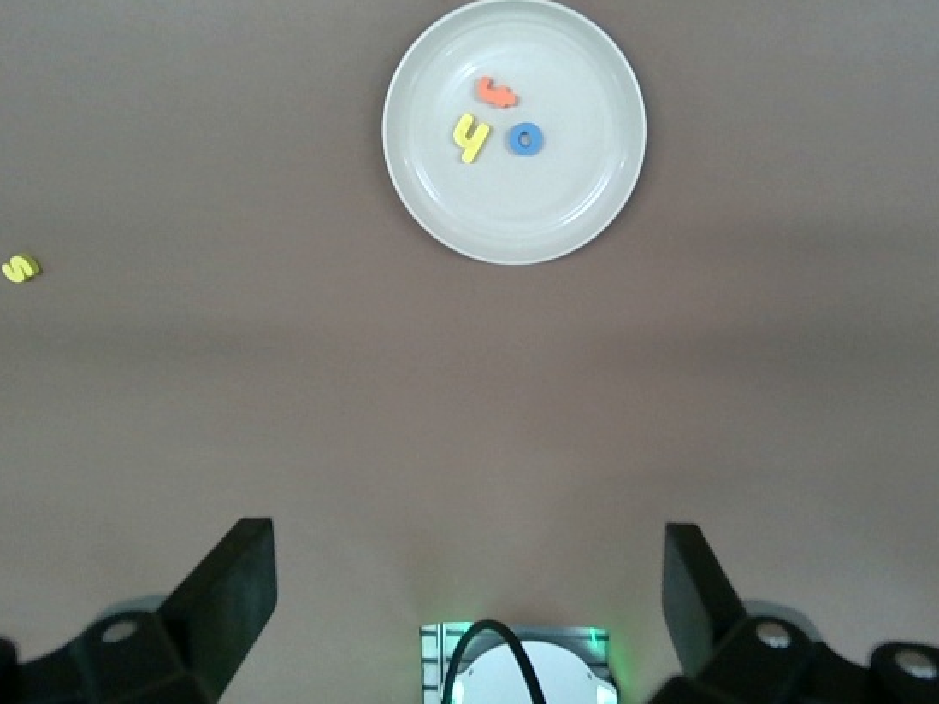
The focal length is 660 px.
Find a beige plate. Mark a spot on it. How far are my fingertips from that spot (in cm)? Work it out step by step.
Where the fingertips would meet: pixel (475, 537), depth ≈ 16.4 cm
Beige plate: pixel (430, 192), depth ≈ 52.6 cm
Forward = object depth − fingertip depth = 52.6 − 16.4 = 36.2 cm
Right of the fingertips ≈ -6.0 cm
Down from the fingertips ≈ -14.3 cm
Total distance = √(forward² + right² + down²) = √(36.2² + (-6.0)² + (-14.3)²) = 39.4 cm
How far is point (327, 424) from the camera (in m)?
0.608
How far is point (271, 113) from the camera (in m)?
0.518
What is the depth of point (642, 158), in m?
0.504
